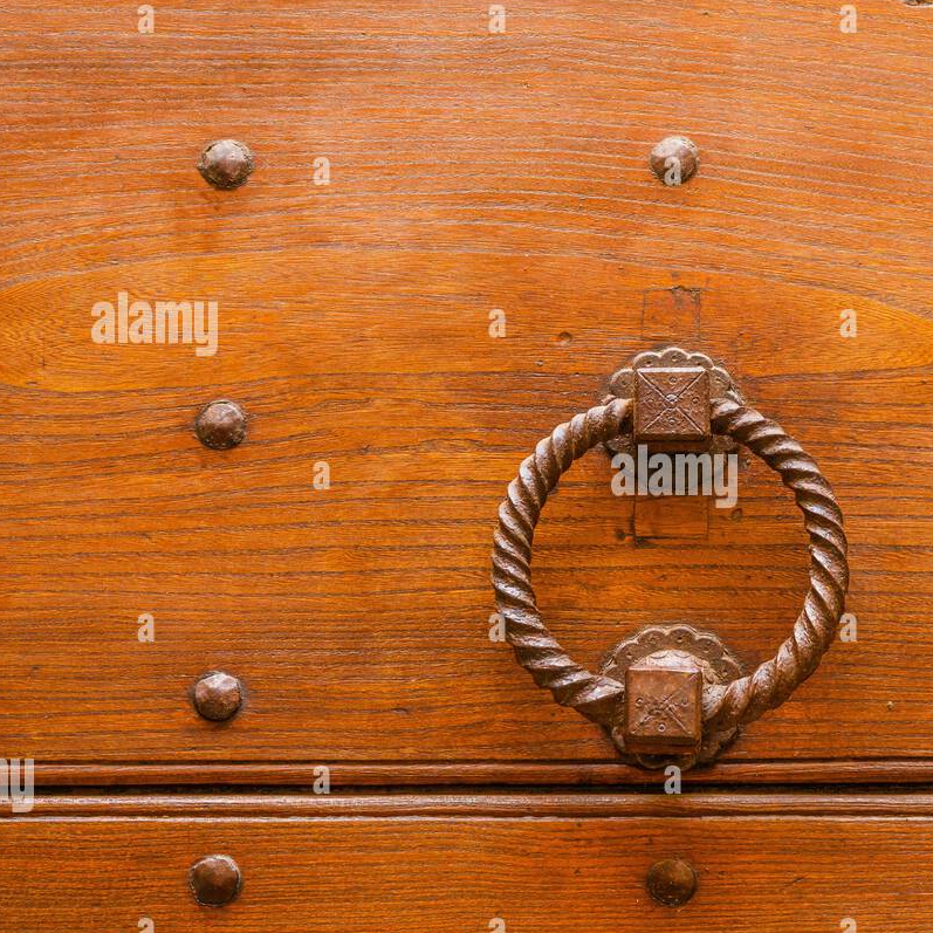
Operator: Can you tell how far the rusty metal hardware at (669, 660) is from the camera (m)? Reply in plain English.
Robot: The rusty metal hardware at (669, 660) has a depth from the camera of 0.744 metres.
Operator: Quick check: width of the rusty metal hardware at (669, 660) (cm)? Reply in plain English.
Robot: The physical width of the rusty metal hardware at (669, 660) comes out to 14.4 centimetres.
